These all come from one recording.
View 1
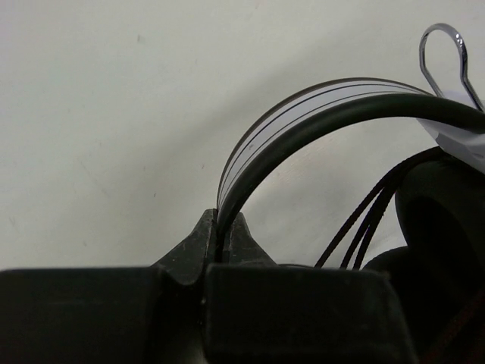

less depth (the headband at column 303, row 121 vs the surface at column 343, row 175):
the headband at column 303, row 121
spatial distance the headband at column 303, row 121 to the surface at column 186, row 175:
266 mm
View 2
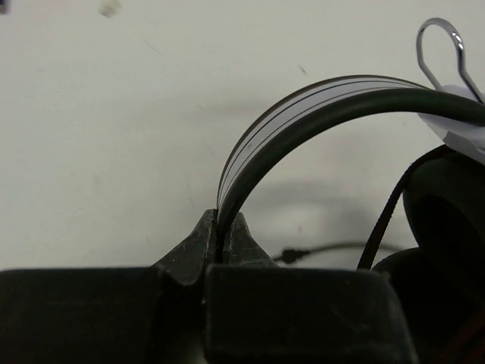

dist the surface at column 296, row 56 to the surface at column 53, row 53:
314 mm
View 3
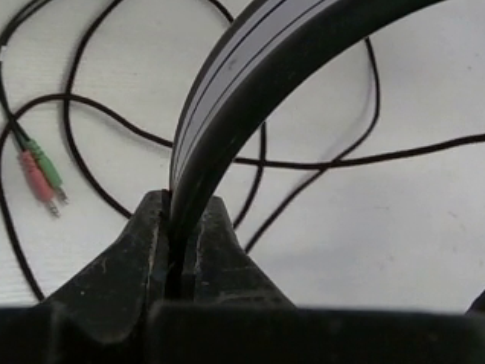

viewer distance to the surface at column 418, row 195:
610 mm
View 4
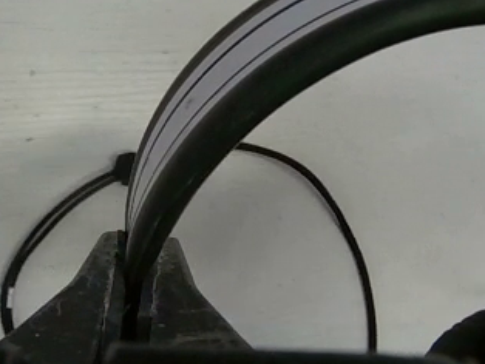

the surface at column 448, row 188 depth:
406 mm
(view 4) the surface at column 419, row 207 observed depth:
397 mm
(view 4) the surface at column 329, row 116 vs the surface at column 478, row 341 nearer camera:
the surface at column 478, row 341
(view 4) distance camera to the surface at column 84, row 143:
308 mm
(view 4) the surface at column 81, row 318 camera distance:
90 mm
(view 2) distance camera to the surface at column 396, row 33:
327 mm
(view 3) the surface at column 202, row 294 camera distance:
86 mm
